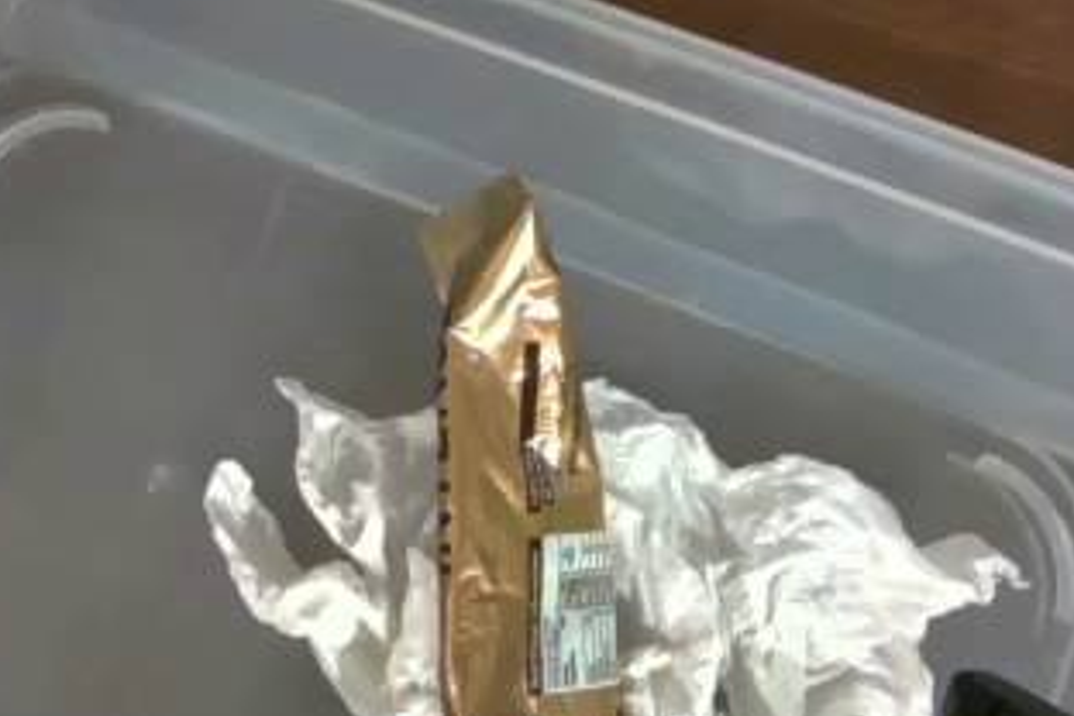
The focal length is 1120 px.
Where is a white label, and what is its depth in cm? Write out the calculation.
Pixel: (576, 552)
Opposite edges: (576, 535), (576, 690)
Span in pixels = 690 - 535 = 155 px
Physical span: about 2.9 cm
Distance = focal length * physical span / span in pixels = 1120 * 2.9 / 155 = 21.0 cm
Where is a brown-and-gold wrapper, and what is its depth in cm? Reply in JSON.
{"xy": [528, 604], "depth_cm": 21.0}
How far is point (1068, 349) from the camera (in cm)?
21.1
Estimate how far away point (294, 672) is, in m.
0.251
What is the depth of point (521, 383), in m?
0.213
